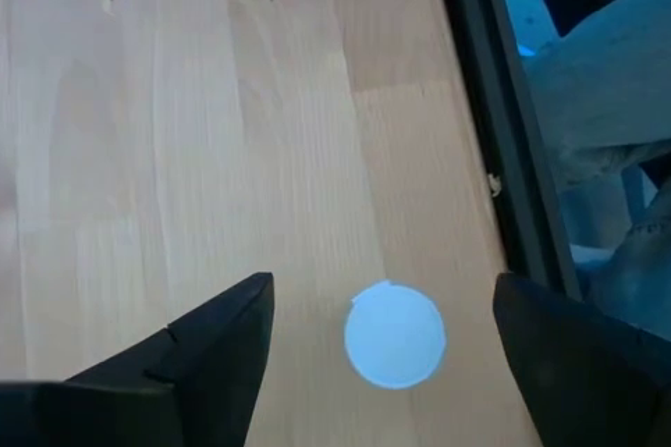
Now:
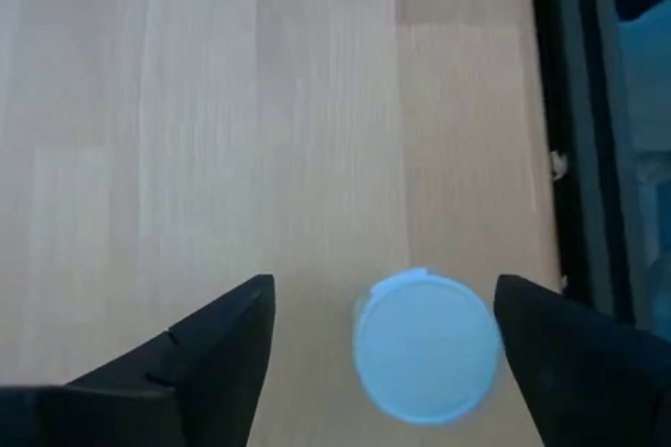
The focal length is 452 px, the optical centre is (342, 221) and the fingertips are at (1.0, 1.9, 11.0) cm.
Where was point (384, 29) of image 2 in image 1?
[343, 96]
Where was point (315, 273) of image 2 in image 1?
[309, 293]
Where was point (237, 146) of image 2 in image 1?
[236, 203]
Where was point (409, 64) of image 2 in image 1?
[365, 122]
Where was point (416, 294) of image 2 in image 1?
[383, 301]
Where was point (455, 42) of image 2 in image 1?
[400, 99]
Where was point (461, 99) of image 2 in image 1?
[410, 144]
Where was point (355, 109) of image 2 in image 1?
[327, 162]
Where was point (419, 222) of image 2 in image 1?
[389, 244]
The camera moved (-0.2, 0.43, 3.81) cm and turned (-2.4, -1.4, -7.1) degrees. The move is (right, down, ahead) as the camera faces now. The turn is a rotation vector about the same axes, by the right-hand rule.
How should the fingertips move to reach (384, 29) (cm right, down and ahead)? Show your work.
In image 1: (343, 96)
Lens distortion: small
Without the rotation = (343, 96) rotated by (2.4, 1.4, 7.1) degrees = (371, 77)
Parallax in y = 77 − 29 = 48 px
Pixels from centre = 77 − 221 = -144 px
Depth = (focal length × move down − pixels from centre × move ahead) ÷ parallax = (452 × 0.43 − (-144) × 3.81) ÷ 48 = (194.36 − (-548.64)) ÷ 48 = 743 ÷ 48 = 15.5 cm
Right of the camera = (x − centre x) × depth ÷ focal length = (384 − 342) × 15.5 ÷ 452 = 1.4 cm
Down from the camera = (y − centre y) × depth ÷ focal length = (29 − 221) × 15.5 ÷ 452 = -6.6 cm
From the fingertips = (right, down, depth) − fingertips = (1.4, -6.6, 15.5) − (1.0, 1.9, 11.0) = (0.4, -8.5, 4.5) cm
Would closing now pinch that exact spot? no
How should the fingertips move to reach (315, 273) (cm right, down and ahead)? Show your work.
In image 1: (309, 293)
Lens distortion: small
Without the rotation = (309, 293) rotated by (2.4, 1.4, 7.1) degrees = (313, 270)
Parallax in y = 270 − 273 = -3 px, too small to triangulate
Estimated depth ≈ 14.2 cm
Right of the camera = (x − centre x) × depth ÷ focal length = (315 − 342) × 14.2 ÷ 452 = -0.8 cm
Down from the camera = (y − centre y) × depth ÷ focal length = (273 − 221) × 14.2 ÷ 452 = 1.6 cm
From the fingertips = (right, down, depth) − fingertips = (-0.8, 1.6, 14.2) − (1.0, 1.9, 11.0) = (-1.8, -0.3, 3.2) cm
Would closing now pinch that exact spot? no
